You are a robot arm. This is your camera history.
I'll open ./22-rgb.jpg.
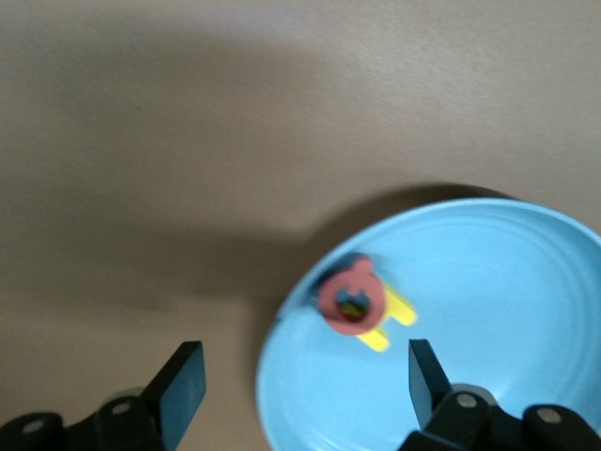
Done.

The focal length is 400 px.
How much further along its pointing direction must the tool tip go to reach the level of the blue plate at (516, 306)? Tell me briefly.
4.9 cm.

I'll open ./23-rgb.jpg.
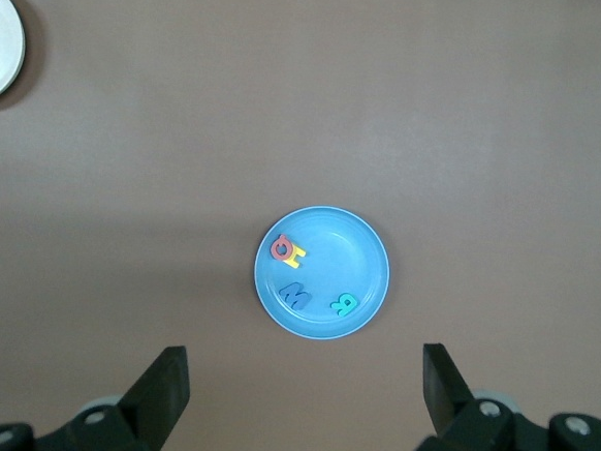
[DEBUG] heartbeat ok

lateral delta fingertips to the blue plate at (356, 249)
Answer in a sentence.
It comes to 5.1 cm to the right.

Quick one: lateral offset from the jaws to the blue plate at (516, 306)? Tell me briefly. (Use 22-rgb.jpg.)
11.0 cm to the right.

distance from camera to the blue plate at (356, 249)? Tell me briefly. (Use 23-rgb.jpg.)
60.4 cm, roughly.

